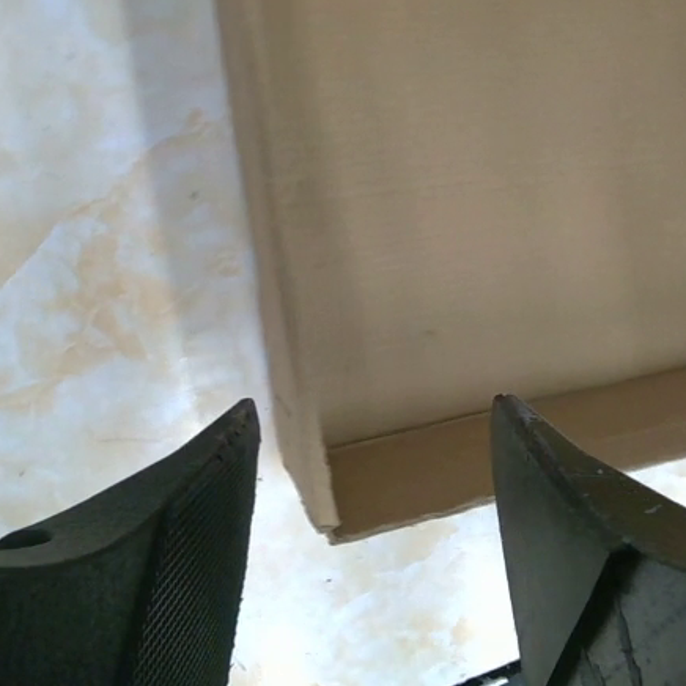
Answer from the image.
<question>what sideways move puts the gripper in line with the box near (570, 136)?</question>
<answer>Right 7.8 centimetres.</answer>
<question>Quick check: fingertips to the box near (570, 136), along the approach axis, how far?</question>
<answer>15.6 centimetres.</answer>
